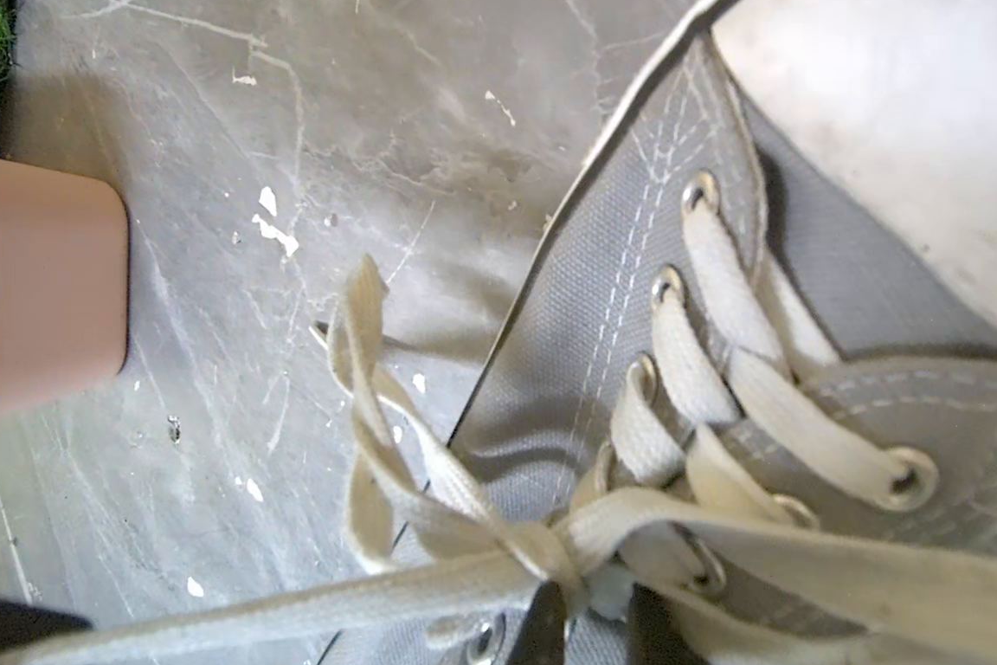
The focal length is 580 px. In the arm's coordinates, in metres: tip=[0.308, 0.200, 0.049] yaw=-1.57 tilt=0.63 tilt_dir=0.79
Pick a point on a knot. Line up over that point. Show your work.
Knot: pixel (549, 550)
Spot straight below the gripper: (590, 613)
Offset right in the image: about -0.003 m
Offset up in the image: about 0.013 m
Image right, in the arm's axes = (cos(yaw), sin(yaw)) = (cos(-1.57), sin(-1.57)) = (0.001, -1.000)
Image up, in the arm's axes = (-sin(yaw), cos(yaw)) = (1.000, 0.001)
Move = offset right * image right + offset up * image up = -0.003 * (0.001, -1.000) + 0.013 * (1.000, 0.001) = (0.013, 0.003) m
Target = tip + move = (0.308, 0.200) + (0.013, 0.003) = (0.321, 0.203) m
Distance to move = sqrt(0.013^2 + 0.003^2) = 0.013 m
Lined up to begin with (within 0.02 m)? 0.013 < 0.02, so yes
